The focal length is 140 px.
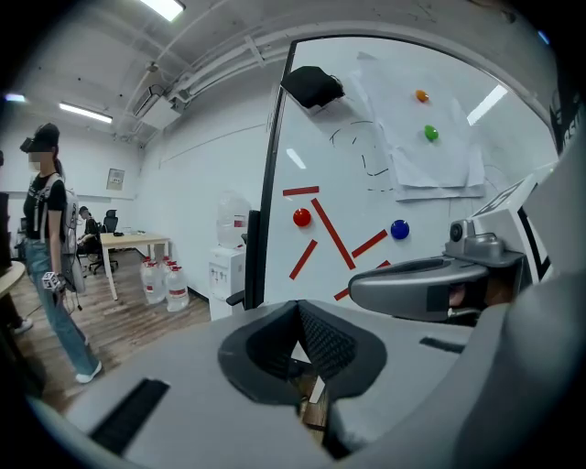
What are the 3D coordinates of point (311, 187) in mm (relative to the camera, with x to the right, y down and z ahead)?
(30, -76, 221)

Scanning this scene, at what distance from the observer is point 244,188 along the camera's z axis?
1296 millimetres

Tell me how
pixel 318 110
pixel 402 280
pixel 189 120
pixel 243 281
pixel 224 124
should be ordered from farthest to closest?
1. pixel 189 120
2. pixel 224 124
3. pixel 243 281
4. pixel 318 110
5. pixel 402 280

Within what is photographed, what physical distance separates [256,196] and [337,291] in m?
1.205

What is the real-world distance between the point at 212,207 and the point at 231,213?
1.859 feet

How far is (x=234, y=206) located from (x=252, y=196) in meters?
0.232

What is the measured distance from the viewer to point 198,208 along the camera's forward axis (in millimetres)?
1550

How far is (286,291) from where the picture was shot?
24.3 centimetres

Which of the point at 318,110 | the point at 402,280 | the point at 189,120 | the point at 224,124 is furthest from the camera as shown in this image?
the point at 189,120

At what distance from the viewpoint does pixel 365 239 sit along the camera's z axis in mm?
198

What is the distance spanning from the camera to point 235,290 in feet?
3.597

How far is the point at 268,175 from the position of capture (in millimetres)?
244

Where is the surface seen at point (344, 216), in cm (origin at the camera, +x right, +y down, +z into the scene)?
(7.9, -2.6, 20.7)

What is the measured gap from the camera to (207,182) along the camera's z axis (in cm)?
148.8

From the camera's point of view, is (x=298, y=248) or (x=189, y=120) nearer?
(x=298, y=248)

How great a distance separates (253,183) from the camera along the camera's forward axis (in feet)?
4.147

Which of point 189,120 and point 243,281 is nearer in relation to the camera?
point 243,281

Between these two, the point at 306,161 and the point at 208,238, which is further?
the point at 208,238

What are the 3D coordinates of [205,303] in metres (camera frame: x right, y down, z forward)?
(-1.166, 0.937, 1.530)

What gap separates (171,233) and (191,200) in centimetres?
78.1

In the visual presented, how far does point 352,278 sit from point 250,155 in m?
1.516

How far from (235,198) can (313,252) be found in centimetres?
108.2

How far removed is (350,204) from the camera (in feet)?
0.667
